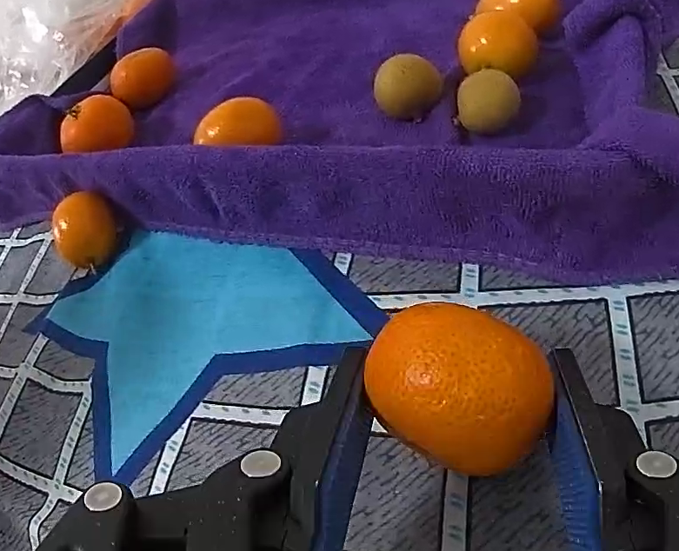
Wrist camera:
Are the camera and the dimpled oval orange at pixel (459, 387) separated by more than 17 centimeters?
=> Nope.
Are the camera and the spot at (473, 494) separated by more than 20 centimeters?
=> Nope.
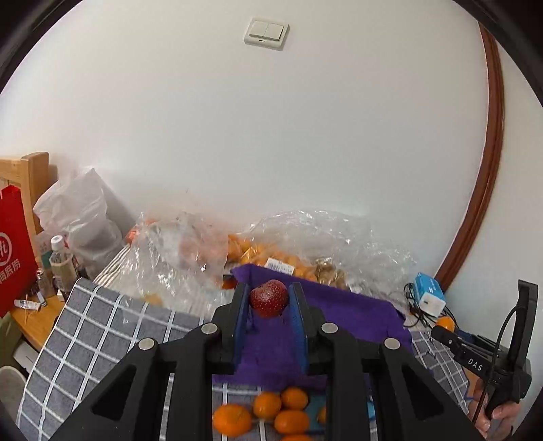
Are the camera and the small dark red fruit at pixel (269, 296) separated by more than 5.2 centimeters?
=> Yep.
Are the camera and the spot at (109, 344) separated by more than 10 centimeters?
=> Yep.
